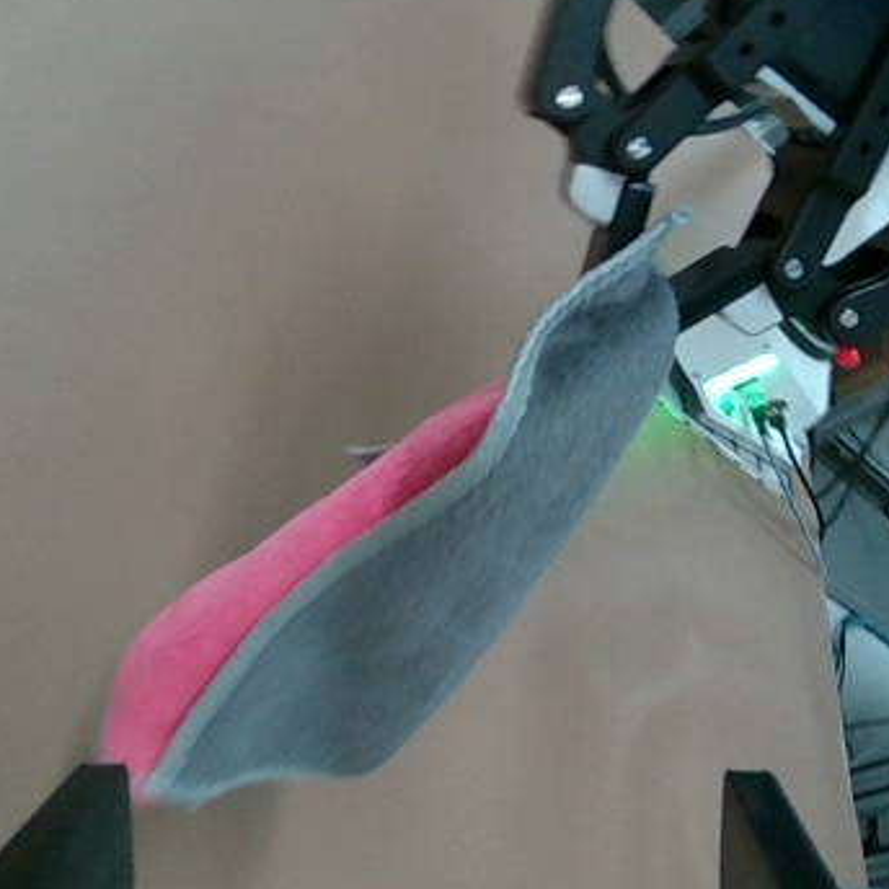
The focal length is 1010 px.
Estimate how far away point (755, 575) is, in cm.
97.4
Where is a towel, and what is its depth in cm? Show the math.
Pixel: (306, 660)
Edge pixels: (370, 466), (502, 632)
Apparent size = sqrt((502 - 370)^2 + (632 - 466)^2) = 212 px
Real size: about 5.8 cm
Distance = focal length * real size / apparent size = 1010 * 5.8 / 212 = 27.6 cm
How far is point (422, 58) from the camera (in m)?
1.000
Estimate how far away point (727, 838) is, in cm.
14.3
